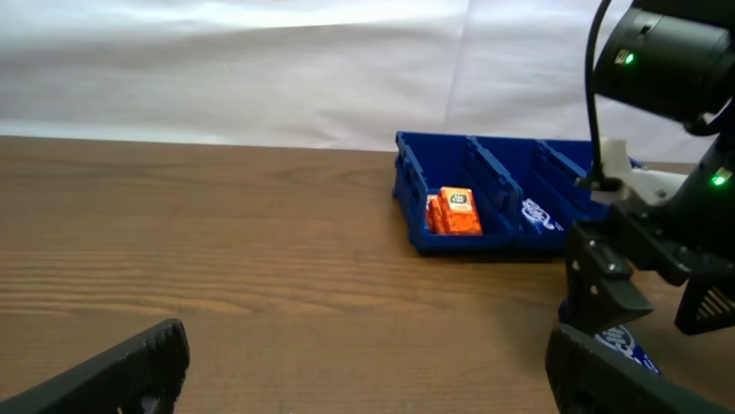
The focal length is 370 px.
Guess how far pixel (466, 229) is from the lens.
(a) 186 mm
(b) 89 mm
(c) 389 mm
c
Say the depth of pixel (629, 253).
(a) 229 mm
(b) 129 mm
a
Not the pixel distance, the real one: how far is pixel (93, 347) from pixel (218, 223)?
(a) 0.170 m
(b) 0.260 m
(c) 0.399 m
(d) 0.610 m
a
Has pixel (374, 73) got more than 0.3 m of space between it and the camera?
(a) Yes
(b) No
a
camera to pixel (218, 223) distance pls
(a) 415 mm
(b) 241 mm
a
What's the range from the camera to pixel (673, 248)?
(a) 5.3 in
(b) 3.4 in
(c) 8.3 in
c
